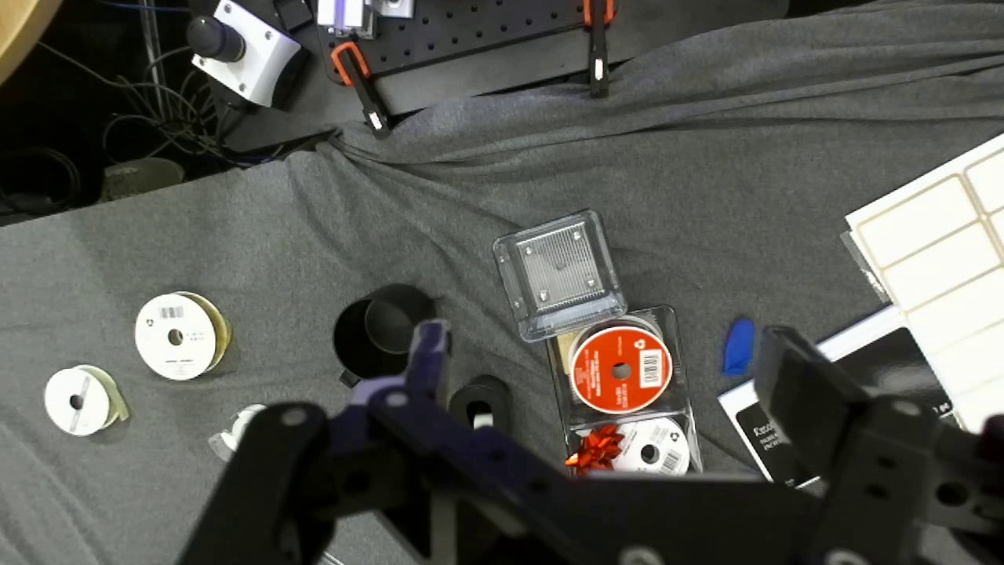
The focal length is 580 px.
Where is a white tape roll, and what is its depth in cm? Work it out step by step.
Location: (85, 405)
Edges: (48, 414), (115, 385)
Span in pixels = sqrt((115 - 48)^2 + (414 - 385)^2) = 73 px
Actual span ≈ 9.2 cm
Distance from the camera = focal length * actual span / span in pixels = 580 * 9.2 / 73 = 73.1 cm
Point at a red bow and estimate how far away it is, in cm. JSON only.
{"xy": [601, 444], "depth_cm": 58.0}
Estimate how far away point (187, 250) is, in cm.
67.0
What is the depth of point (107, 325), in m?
0.69
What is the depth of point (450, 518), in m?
0.10
